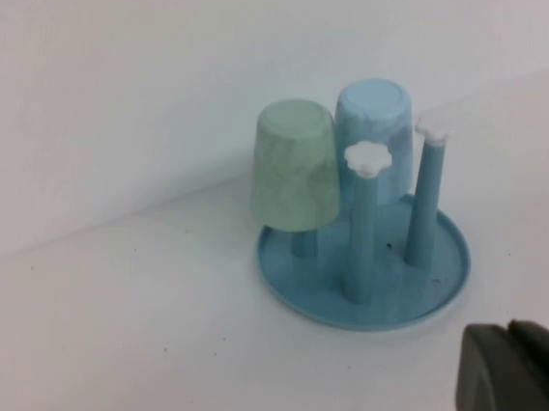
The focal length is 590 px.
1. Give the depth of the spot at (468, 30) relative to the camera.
28.4 in
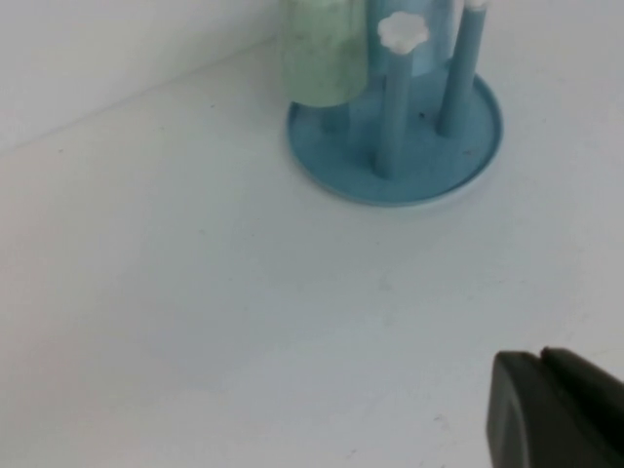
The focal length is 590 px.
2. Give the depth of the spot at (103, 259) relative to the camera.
19.6 in
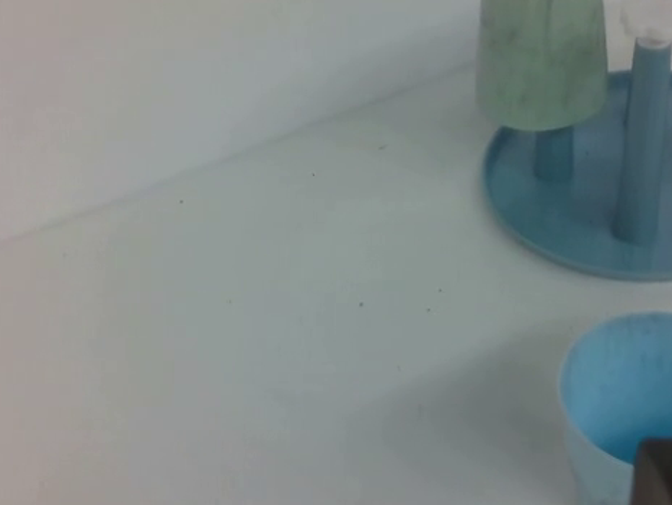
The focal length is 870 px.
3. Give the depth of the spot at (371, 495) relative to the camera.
17.3 in
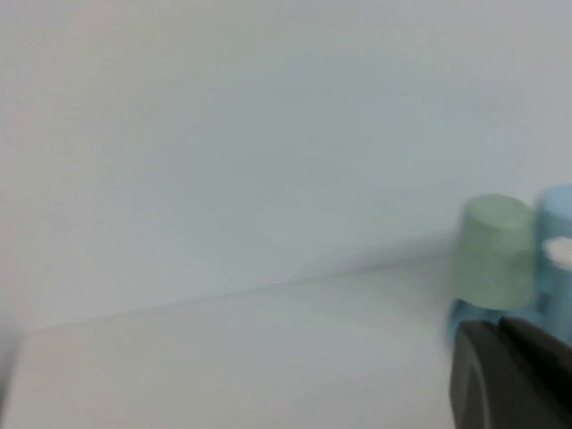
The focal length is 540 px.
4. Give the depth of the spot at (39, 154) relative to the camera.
20.6 in
